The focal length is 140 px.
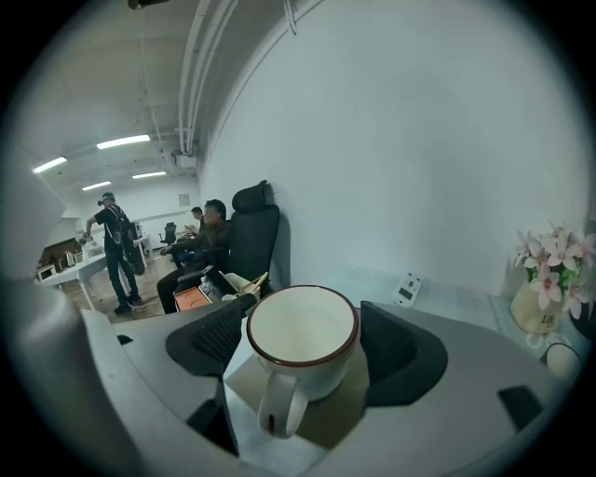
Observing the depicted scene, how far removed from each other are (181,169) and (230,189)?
4849 mm

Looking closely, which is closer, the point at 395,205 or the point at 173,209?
the point at 395,205

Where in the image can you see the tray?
(347, 415)

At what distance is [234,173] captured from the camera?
118.7 centimetres

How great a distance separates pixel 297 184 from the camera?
591 mm

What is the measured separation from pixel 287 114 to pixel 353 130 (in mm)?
379

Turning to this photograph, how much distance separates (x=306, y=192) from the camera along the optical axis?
55.9 centimetres

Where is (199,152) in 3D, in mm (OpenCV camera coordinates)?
(-2719, -2301, 3014)

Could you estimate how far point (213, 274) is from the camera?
2.305ft

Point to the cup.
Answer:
(304, 339)

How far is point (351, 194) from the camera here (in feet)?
1.362

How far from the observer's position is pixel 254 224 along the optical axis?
30.33 inches

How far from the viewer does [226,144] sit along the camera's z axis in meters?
1.269

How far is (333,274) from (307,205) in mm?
297

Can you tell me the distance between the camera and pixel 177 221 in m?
4.316

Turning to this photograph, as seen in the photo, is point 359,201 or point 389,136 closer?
point 389,136

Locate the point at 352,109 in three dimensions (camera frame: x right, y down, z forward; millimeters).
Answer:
(161, -390, 328)

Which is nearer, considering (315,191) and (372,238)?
(372,238)

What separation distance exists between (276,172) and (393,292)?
2.314 feet
